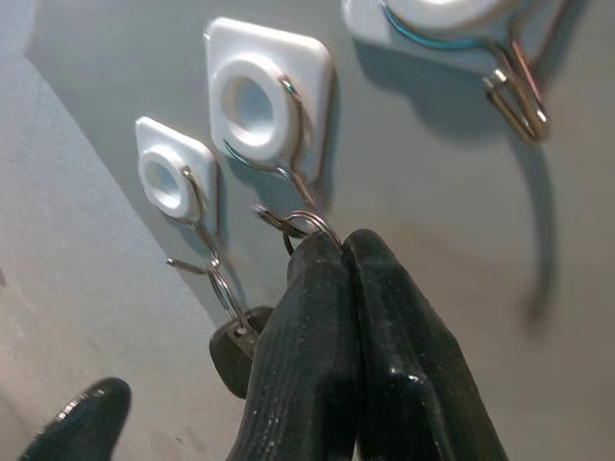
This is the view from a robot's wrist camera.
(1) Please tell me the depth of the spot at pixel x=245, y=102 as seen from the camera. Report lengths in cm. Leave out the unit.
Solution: 11.4
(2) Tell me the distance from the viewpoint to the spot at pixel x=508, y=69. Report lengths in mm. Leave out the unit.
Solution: 74
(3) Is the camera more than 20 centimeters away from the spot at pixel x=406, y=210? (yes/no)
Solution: no
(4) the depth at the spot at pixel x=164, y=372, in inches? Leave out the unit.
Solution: 12.2
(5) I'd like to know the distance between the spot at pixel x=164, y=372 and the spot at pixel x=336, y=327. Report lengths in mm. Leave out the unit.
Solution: 291
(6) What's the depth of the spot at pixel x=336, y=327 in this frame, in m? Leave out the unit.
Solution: 0.063
